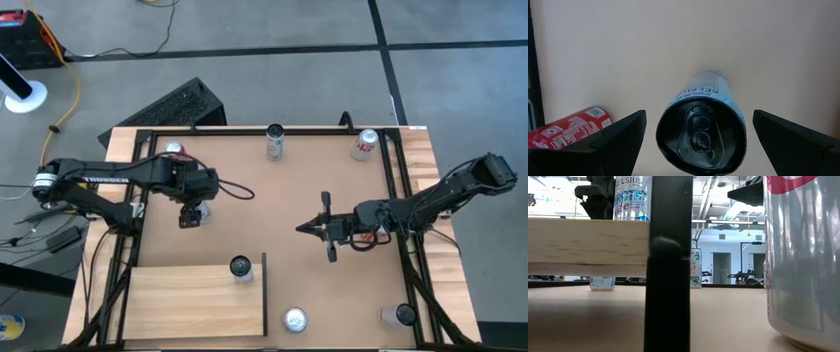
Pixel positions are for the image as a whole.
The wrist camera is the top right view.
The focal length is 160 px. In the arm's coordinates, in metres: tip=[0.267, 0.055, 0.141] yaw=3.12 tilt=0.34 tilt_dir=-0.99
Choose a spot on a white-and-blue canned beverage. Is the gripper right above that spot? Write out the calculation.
White-and-blue canned beverage: at (701, 134)
Spot straight below the gripper: (700, 117)
Offset right in the picture ≈ 0.003 m
Offset up in the picture ≈ -0.006 m
Picture right, in the arm's axes = (cos(yaw), sin(yaw)) = (cos(3.12), sin(3.12)) = (-1.000, 0.022)
Picture up, in the arm's axes = (-sin(yaw), cos(yaw)) = (-0.022, -1.000)
Move = offset right · picture right + offset up · picture up = 0.003 · (-1.000, 0.022) + (-0.006) · (-0.022, -1.000) = (-0.003, 0.006) m
Goal = tip + move = (0.267, 0.055) + (-0.003, 0.006) = (0.264, 0.061) m
Length of the move = √((-0.003)² + 0.006²) = 0.007 m
Lined up (within 0.02 m)? 0.007 < 0.02, so yes
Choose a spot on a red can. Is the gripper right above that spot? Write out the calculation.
Red can: at (567, 129)
Spot straight below the gripper: (700, 117)
Offset right in the picture ≈ -0.184 m
Offset up in the picture ≈ -0.041 m
Picture right, in the arm's axes = (cos(yaw), sin(yaw)) = (cos(3.12), sin(3.12)) = (-1.000, 0.022)
Picture up, in the arm's axes = (-sin(yaw), cos(yaw)) = (-0.022, -1.000)
Move = offset right · picture right + offset up · picture up = -0.184 · (-1.000, 0.022) + (-0.041) · (-0.022, -1.000) = (0.185, 0.037) m
Goal = tip + move = (0.267, 0.055) + (0.185, 0.037) = (0.452, 0.092) m
Length of the move = √(0.185² + 0.037²) = 0.189 m
Lined up (within 0.02 m)? 0.189 ≥ 0.02, so no
